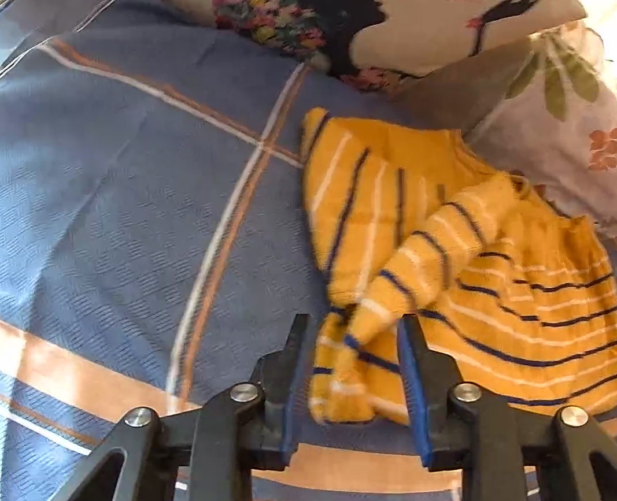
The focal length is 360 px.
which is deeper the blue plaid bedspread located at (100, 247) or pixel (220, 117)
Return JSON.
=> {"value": "pixel (220, 117)"}
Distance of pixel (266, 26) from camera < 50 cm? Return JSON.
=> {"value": true}
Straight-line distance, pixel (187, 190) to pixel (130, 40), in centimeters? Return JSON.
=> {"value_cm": 15.3}
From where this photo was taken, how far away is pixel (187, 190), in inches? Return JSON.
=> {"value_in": 8.5}
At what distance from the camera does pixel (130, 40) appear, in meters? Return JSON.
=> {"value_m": 0.231}
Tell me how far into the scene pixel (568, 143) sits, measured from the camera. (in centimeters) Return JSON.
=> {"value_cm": 34.8}
